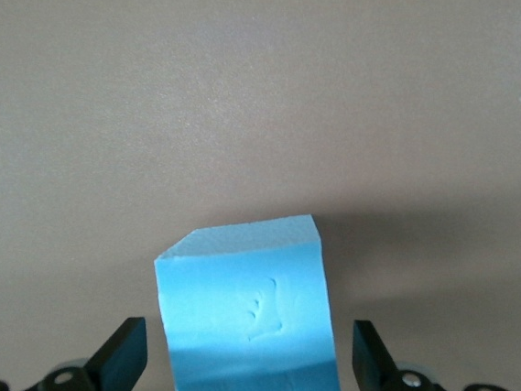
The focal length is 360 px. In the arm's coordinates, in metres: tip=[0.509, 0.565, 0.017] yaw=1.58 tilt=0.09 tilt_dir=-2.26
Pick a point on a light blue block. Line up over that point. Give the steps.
Light blue block: pixel (247, 330)
Going straight down, the gripper lands at: (252, 327)
Offset right in the picture ≈ 0.004 m
Offset up in the picture ≈ 0.020 m
Picture right, in the arm's axes = (cos(yaw), sin(yaw)) = (cos(1.58), sin(1.58)) = (-0.009, 1.000)
Picture up, in the arm's axes = (-sin(yaw), cos(yaw)) = (-1.000, -0.009)
Move = offset right × picture right + offset up × picture up = 0.004 × (-0.009, 1.000) + 0.020 × (-1.000, -0.009) = (-0.020, 0.004) m
Target = tip + move = (0.509, 0.565) + (-0.020, 0.004) = (0.489, 0.569) m
Distance to move = √((-0.020)² + 0.004²) = 0.02040 m
Already lined up (within 0.02 m)? 0.02040 ≥ 0.02, so no
